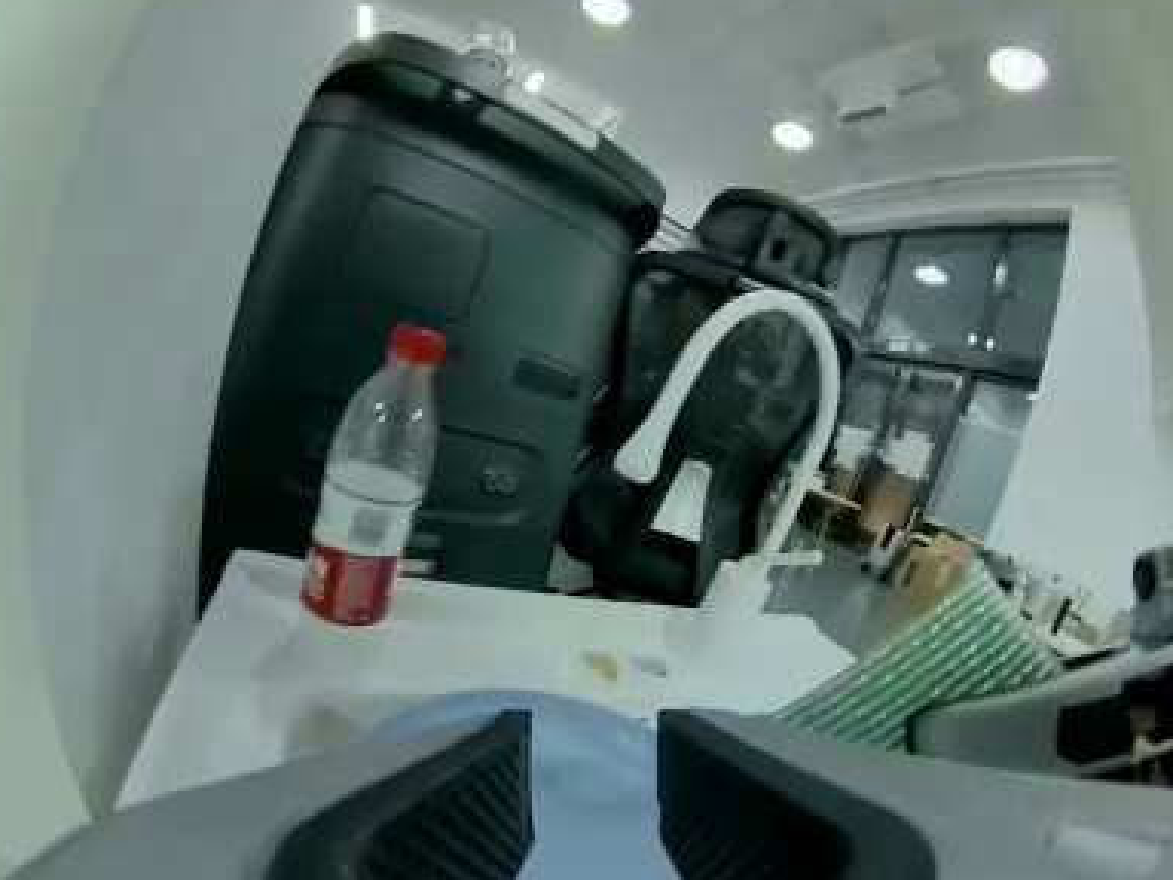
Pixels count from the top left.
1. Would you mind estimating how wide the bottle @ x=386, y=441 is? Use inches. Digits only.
2.4
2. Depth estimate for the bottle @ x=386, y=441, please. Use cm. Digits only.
25.9
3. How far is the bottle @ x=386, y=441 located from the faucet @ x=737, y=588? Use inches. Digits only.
13.4
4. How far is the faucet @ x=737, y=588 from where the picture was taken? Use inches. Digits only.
17.1
